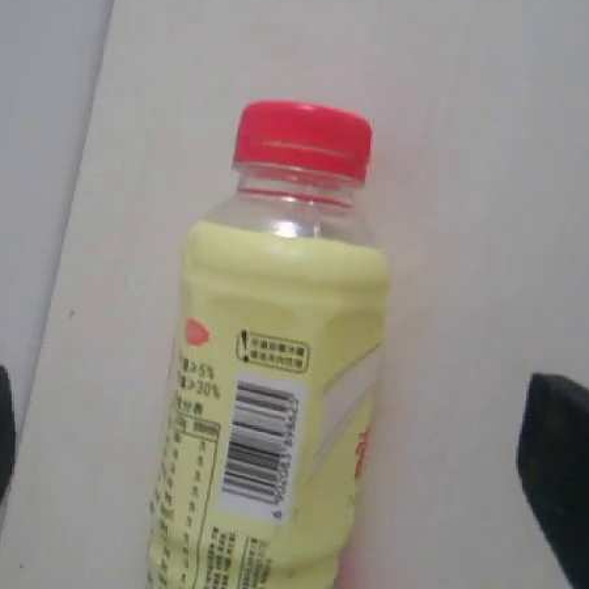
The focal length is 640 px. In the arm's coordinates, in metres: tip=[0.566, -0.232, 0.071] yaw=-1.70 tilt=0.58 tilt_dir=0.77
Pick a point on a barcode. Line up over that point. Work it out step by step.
Barcode: at (261, 448)
Where the gripper would land: (383, 359)
Gap right in the image ≈ -0.025 m
Gap up in the image ≈ -0.020 m
Image right, in the arm's axes = (cos(yaw), sin(yaw)) = (cos(-1.70), sin(-1.70)) = (-0.129, -0.992)
Image up, in the arm's axes = (-sin(yaw), cos(yaw)) = (0.992, -0.129)
Move = gap right × image right + gap up × image up = -0.025 × (-0.129, -0.992) + (-0.020) × (0.992, -0.129) = (-0.017, 0.027) m
Target = tip + move = (0.566, -0.232) + (-0.017, 0.027) = (0.549, -0.205) m
Length of the move = √((-0.017)² + 0.027²) = 0.032 m
Lined up to begin with (within 0.02 m)? 0.032 ≥ 0.02, so no
